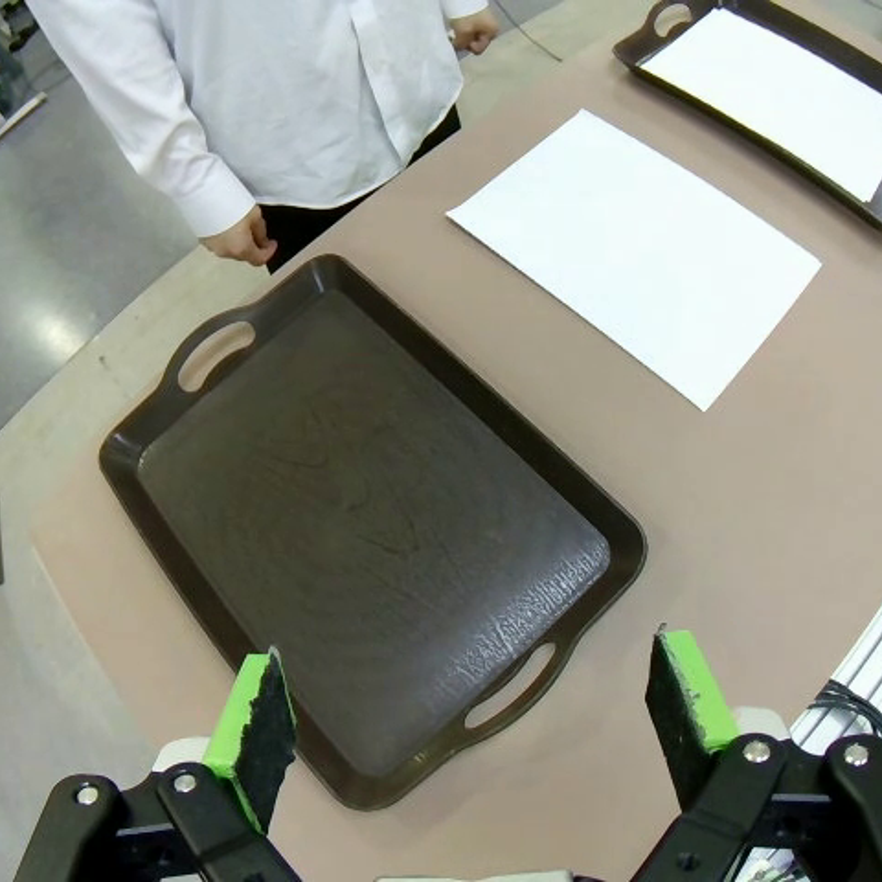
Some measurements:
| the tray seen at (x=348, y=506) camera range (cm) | 52.0 |
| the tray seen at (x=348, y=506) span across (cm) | 29.1 |
